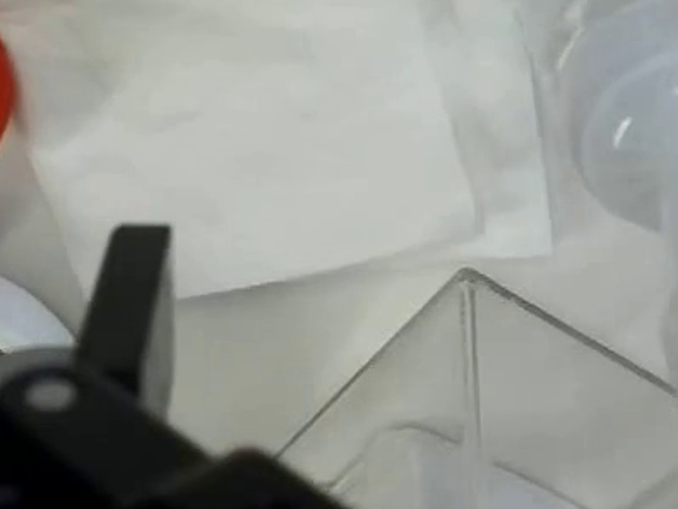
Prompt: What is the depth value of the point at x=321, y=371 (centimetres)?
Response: It's roughly 43.3 cm from the lens.

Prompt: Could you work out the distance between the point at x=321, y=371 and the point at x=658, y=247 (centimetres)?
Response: Close to 11.9 cm.

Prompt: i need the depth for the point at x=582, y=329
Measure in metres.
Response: I'd estimate 0.416 m.

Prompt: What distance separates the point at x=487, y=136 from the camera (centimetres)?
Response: I'd say 35.8 cm.

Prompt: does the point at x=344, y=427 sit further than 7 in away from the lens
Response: Yes.

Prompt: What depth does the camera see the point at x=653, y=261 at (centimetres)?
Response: Somewhere near 39.8 cm.

